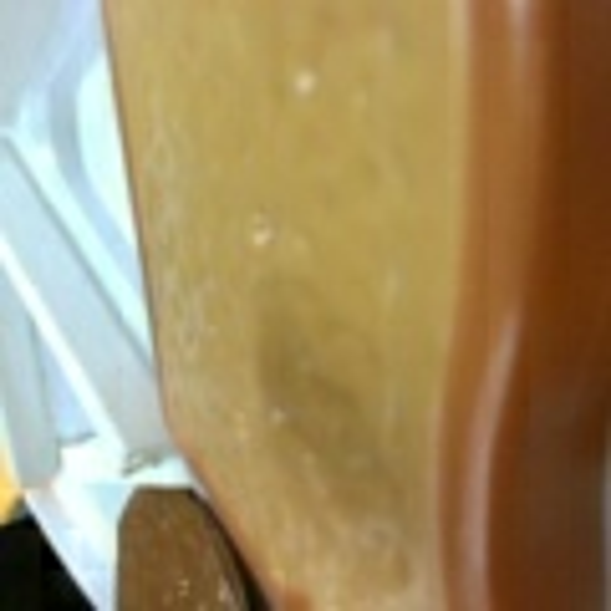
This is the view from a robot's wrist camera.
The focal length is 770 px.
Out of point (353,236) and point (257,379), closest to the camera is point (353,236).
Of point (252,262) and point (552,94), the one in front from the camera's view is point (552,94).
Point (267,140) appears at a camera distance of 6.3 cm.
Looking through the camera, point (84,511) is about 22.9 cm away.
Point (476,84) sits 4.0 cm from the camera.
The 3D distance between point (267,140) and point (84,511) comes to 19.2 cm.
